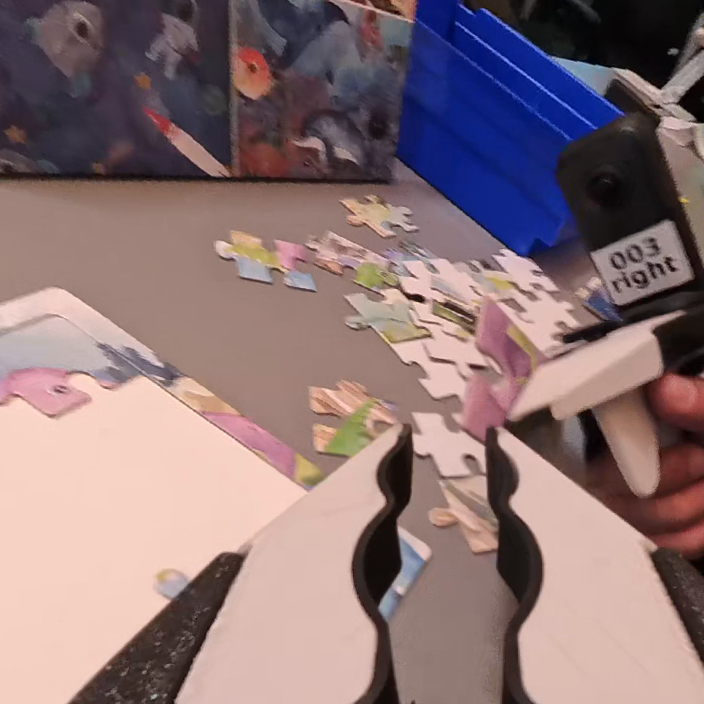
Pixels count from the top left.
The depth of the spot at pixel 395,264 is 45 centimeters.
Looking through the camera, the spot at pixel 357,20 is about 48 centimeters away.
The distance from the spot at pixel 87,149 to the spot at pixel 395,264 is 19 centimeters.
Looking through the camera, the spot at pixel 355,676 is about 7 centimeters away.
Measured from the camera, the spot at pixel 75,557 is 22 centimeters away.
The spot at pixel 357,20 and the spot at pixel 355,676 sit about 48 centimeters from each other.
